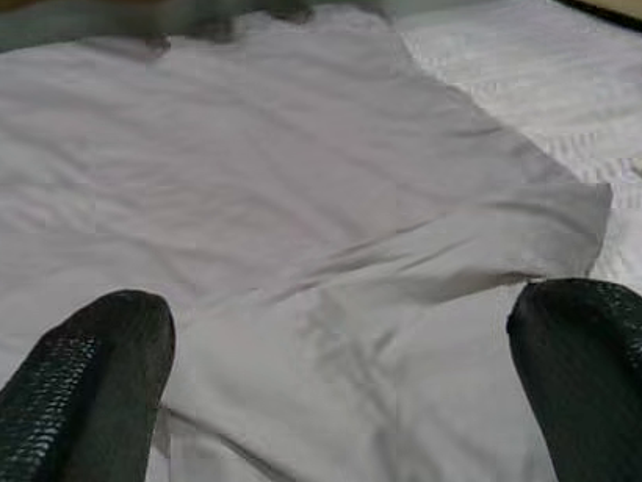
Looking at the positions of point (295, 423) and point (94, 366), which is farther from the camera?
point (295, 423)

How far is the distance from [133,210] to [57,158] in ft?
0.547

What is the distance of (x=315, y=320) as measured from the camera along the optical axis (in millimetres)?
431

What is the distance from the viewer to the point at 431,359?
41.7 cm

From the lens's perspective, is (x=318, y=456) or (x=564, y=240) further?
(x=564, y=240)

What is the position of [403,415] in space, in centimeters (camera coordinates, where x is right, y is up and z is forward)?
(5.1, -10.9, 39.0)

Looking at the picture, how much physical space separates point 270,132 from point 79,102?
285 millimetres

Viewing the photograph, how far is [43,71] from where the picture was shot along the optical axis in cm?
93.3

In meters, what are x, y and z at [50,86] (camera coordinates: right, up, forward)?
(-0.388, 0.221, 0.896)

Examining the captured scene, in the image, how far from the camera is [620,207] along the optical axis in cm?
66.2

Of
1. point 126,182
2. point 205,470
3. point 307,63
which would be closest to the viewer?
point 205,470

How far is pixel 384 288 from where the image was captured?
451 mm

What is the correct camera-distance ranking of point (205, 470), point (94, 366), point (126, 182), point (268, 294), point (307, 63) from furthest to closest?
point (307, 63) → point (126, 182) → point (268, 294) → point (205, 470) → point (94, 366)

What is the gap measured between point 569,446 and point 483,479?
0.319 meters

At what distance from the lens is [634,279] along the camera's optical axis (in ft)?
1.858

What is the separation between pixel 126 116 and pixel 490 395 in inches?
24.45

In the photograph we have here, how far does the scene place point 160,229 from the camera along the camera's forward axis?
61.8 centimetres

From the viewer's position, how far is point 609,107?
0.865 m

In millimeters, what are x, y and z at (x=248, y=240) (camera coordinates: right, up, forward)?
(-69, 0, 595)

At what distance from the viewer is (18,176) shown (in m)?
0.704

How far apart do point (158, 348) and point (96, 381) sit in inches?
1.12

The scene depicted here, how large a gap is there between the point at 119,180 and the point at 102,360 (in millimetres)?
664

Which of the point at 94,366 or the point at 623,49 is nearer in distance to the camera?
the point at 94,366
